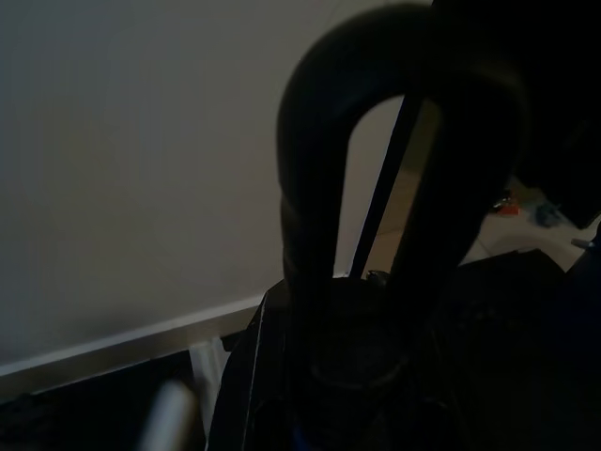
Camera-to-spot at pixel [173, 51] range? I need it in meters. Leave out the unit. 0.362
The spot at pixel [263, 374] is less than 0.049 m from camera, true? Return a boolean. False
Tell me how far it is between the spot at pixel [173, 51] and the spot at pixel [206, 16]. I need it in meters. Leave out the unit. 0.045
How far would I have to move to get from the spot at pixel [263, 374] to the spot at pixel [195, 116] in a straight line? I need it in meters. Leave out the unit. 0.392
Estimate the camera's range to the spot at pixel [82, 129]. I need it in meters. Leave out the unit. 0.383
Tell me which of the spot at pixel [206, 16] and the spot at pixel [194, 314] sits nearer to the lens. spot at pixel [206, 16]
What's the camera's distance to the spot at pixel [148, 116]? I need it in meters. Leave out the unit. 0.398
